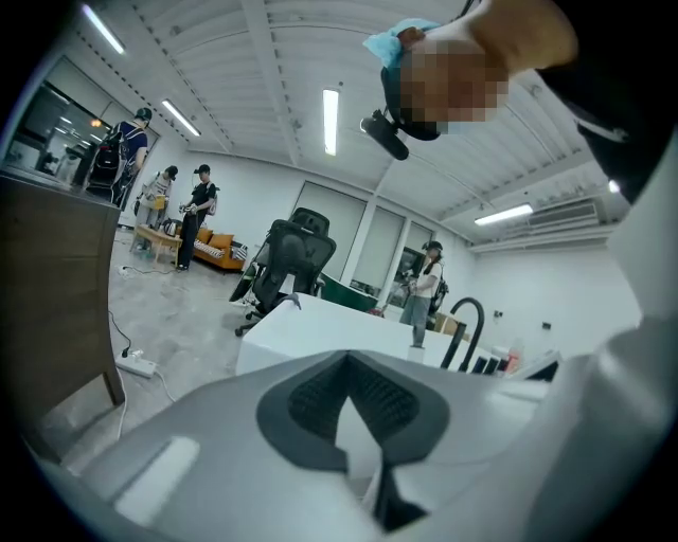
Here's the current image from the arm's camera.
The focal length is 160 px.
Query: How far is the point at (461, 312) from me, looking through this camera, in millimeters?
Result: 3567 mm
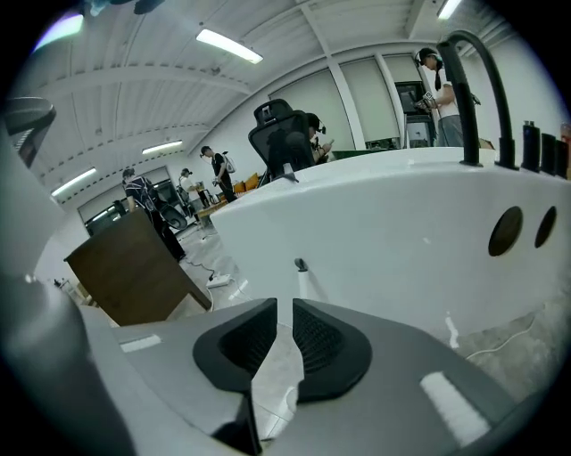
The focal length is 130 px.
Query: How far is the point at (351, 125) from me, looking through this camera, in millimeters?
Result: 2144 mm
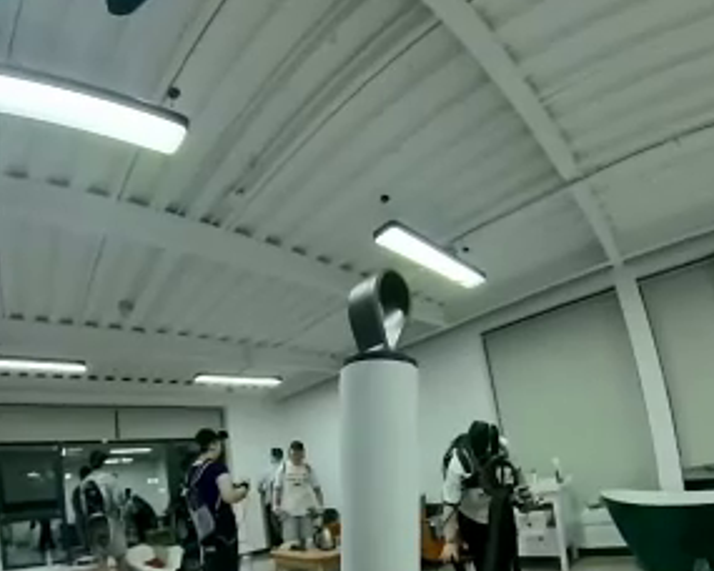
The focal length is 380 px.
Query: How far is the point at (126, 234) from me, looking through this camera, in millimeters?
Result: 2128 mm
